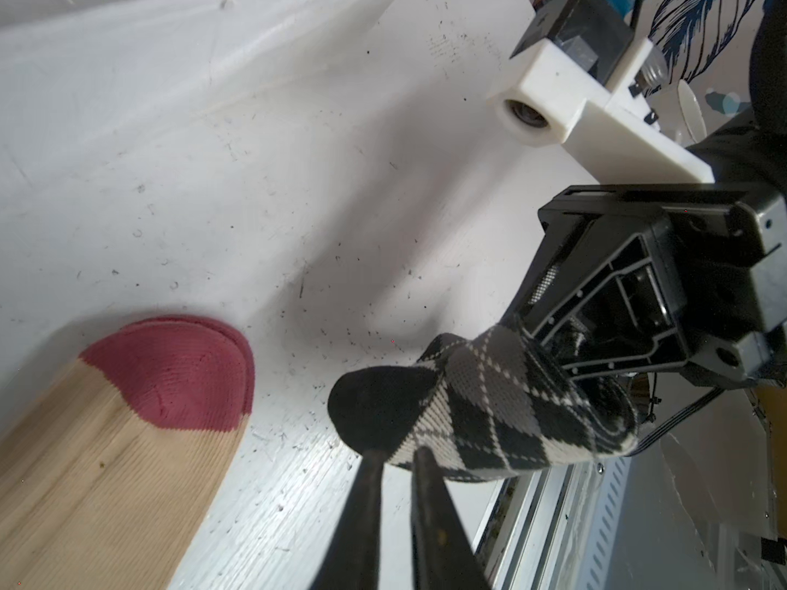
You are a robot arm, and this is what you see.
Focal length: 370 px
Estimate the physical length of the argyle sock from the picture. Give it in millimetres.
112
